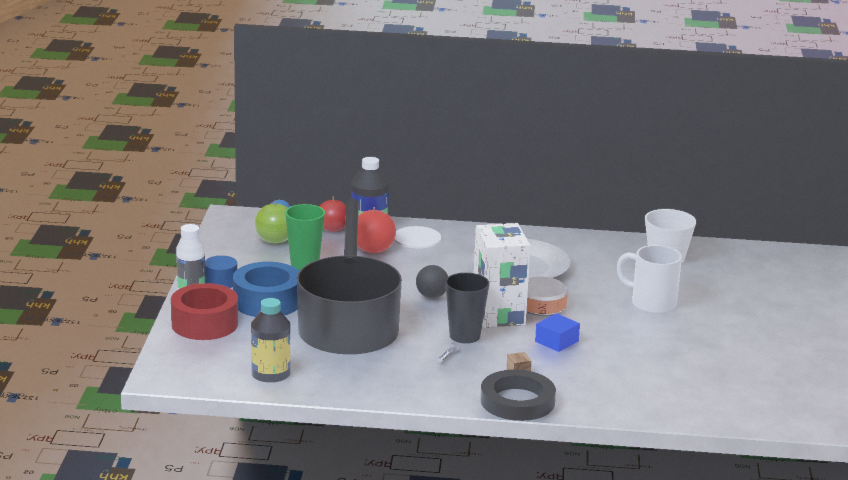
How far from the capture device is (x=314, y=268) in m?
3.036

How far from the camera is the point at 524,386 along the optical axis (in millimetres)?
2861

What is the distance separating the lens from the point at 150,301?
176.90 inches

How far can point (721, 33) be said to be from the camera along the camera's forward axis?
21.236ft

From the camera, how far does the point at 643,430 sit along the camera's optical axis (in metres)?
2.766

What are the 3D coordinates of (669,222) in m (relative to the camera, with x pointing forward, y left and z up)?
(3.321, -0.442, 0.032)

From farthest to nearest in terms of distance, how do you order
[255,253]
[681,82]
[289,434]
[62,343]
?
1. [62,343]
2. [289,434]
3. [681,82]
4. [255,253]

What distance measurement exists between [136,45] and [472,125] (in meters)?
2.726

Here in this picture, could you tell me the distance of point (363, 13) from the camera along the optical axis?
6.545 meters

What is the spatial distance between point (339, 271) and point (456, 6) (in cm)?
370.6

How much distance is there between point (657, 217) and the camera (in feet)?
10.875

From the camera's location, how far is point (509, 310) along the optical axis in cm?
304.0

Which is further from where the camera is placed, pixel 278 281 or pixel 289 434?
pixel 289 434

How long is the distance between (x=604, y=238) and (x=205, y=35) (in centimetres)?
317.2

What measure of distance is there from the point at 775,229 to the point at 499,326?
0.909 meters

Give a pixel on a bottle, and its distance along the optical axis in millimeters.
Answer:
[190, 257], 3069 millimeters

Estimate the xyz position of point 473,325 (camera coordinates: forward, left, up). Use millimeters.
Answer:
(2979, -80, -138)

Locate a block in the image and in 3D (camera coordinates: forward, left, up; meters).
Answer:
[557,332], at (2.968, -0.215, -0.149)

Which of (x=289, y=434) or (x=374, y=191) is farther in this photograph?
(x=289, y=434)
